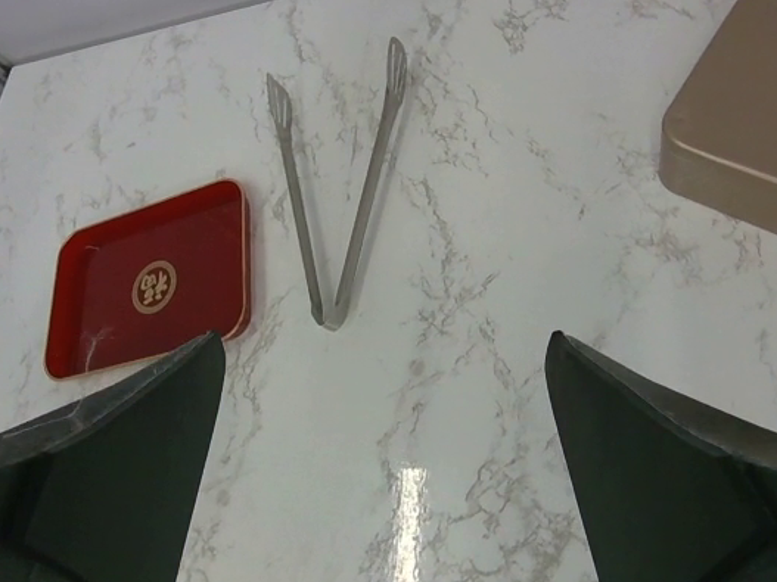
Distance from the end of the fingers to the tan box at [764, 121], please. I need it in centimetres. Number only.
32.2
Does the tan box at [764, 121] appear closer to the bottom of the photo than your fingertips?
no
